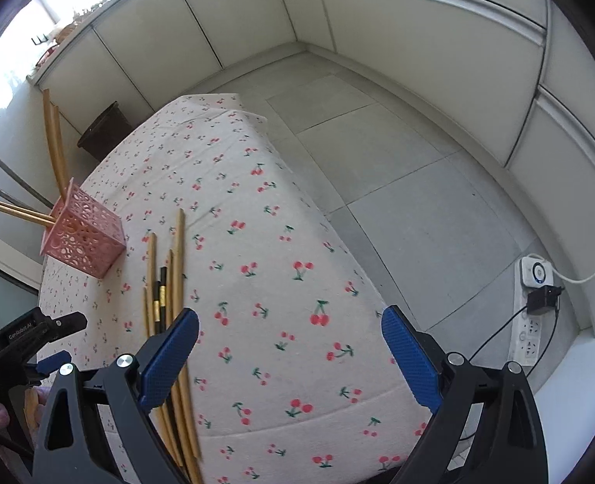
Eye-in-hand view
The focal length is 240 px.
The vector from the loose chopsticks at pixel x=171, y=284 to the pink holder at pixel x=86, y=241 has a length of 0.131 m.
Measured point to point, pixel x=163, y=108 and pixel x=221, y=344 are 0.509 m apart.
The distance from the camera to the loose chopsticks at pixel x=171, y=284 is 0.195 m.
